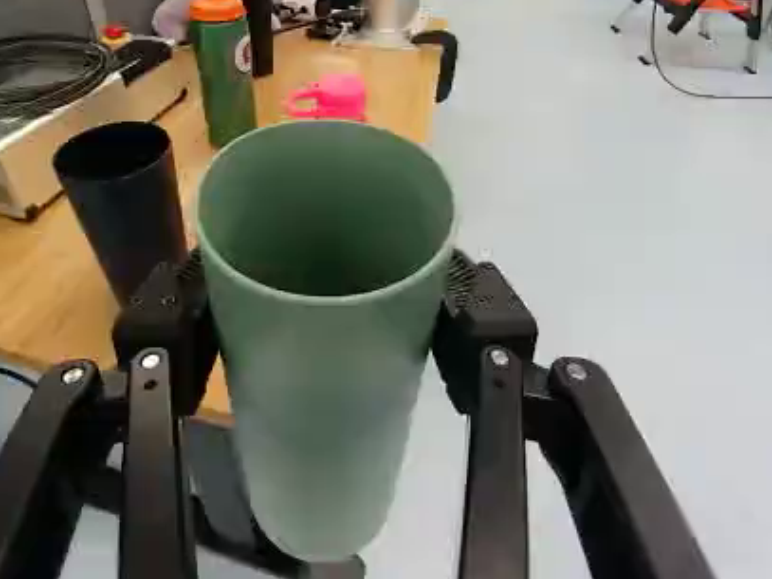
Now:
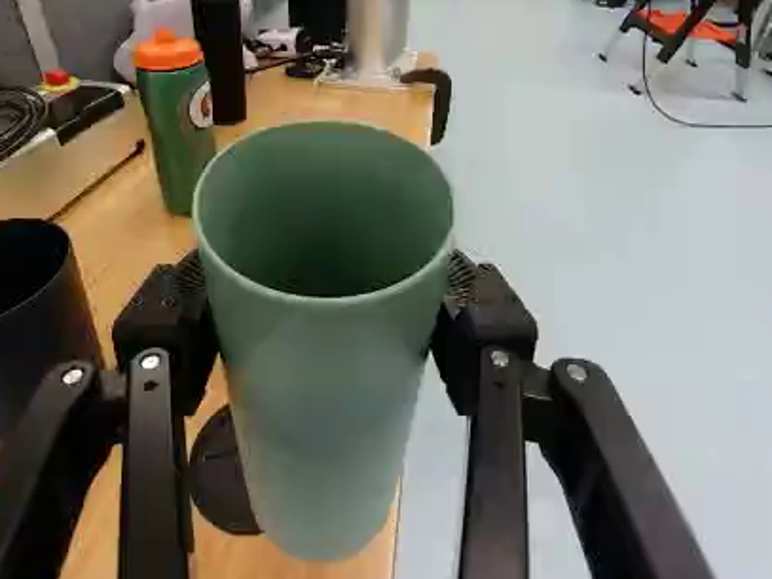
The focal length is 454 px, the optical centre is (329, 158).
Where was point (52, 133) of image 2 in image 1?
[118, 76]
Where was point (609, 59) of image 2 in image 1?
[622, 30]
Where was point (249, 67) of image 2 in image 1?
[274, 28]
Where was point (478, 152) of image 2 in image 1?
[486, 112]
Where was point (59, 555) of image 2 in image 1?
on the gripper
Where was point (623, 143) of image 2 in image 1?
[627, 111]
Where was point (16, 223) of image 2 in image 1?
[123, 124]
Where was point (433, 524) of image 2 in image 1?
[430, 431]
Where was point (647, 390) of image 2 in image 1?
[630, 330]
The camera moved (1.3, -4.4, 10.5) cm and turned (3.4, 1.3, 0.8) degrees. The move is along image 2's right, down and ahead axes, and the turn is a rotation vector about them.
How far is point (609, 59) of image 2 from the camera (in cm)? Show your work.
In image 1: (622, 30)
Lens distortion: small
Corrected for the turn = (622, 30) rotated by (-3.4, -1.3, -0.8) degrees = (602, 56)
Shift in x = 602 - 609 = -7 px, too small to triangulate
Depth ~ 326.4 cm
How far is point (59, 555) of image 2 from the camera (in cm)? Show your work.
In image 1: it moves with the camera, so can't triangulate
Depth ~ 9.7 cm
